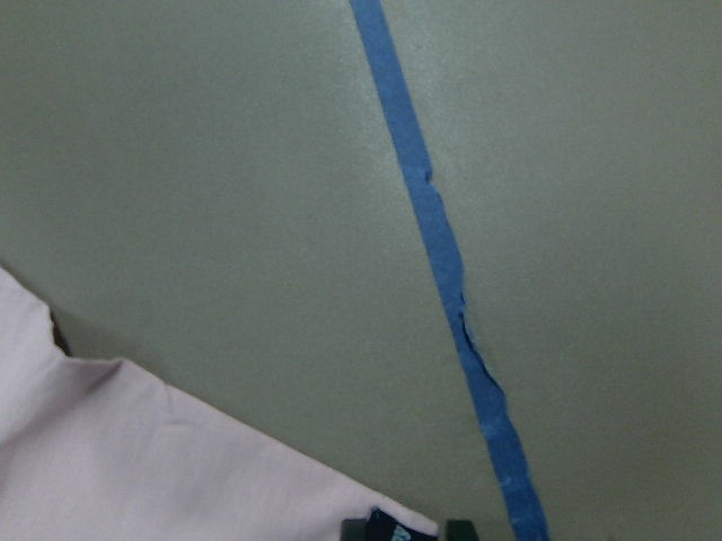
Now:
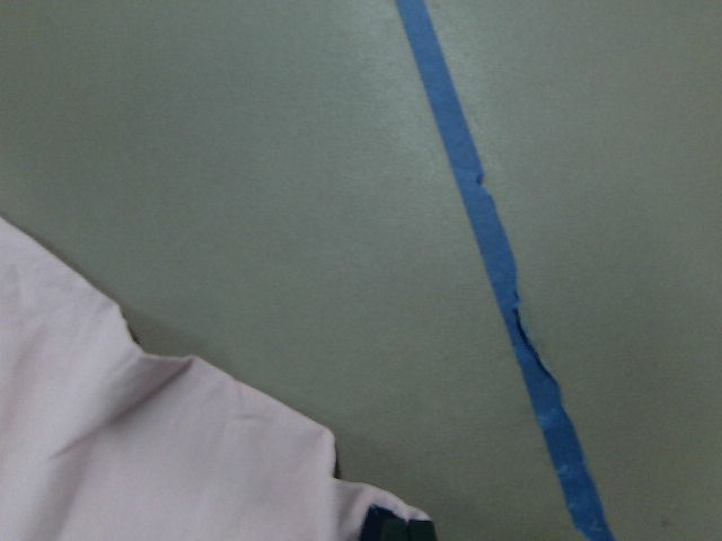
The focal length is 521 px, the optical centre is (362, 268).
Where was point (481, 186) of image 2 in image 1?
[429, 184]
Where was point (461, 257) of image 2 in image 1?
[407, 257]
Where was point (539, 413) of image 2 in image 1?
[483, 422]
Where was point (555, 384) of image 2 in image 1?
[500, 392]
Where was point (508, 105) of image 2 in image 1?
[459, 100]
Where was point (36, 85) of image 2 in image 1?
out of view
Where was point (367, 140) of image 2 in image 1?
[313, 134]
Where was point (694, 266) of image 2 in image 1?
[647, 270]
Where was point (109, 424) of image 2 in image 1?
[31, 431]
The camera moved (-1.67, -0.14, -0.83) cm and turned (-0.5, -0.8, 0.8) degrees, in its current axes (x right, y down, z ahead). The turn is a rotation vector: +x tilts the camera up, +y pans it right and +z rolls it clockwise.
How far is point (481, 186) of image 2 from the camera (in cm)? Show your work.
Match in image 1: (429, 184)
Lens distortion: small
Without the rotation = (429, 184) rotated by (0.5, 0.8, -0.8) degrees = (435, 178)
Disparity in x = 435 − 481 = -46 px
Pixels from centre = 435 − 362 = 73 px
Depth = (focal length × move right − pixels from centre × move ahead) / disparity = (521 × (-1.67) − 73 × (-0.83)) / (-46) = (-870.07 − (-60.59)) / (-46) = -809.48 / (-46) = 17.6 cm
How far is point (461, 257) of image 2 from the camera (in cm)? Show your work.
Match in image 1: (407, 257)
Lens distortion: small
Without the rotation = (407, 257) rotated by (0.5, 0.8, -0.8) degrees = (414, 252)
Disparity in x = 414 − 461 = -47 px
Pixels from centre = 414 − 362 = 52 px
Depth = (focal length × move right − pixels from centre × move ahead) / disparity = (521 × (-1.67) − 52 × (-0.83)) / (-47) = (-870.07 − (-43.16)) / (-47) = -826.91 / (-47) = 17.6 cm
